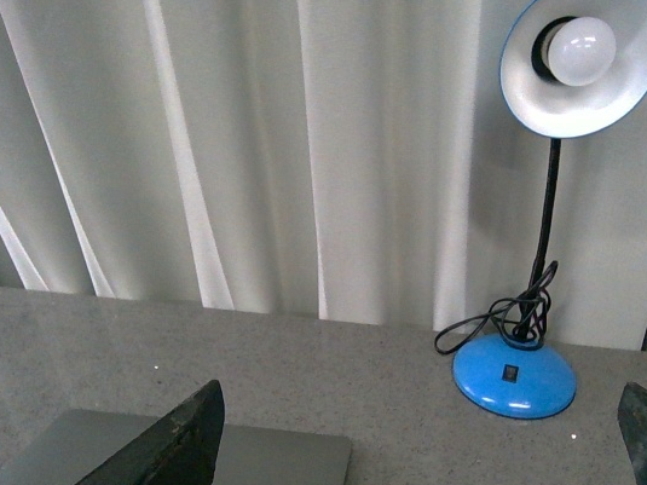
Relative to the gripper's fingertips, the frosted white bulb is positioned 14.8 centimeters to the right, 4.6 centimeters up and 32.3 centimeters forward.
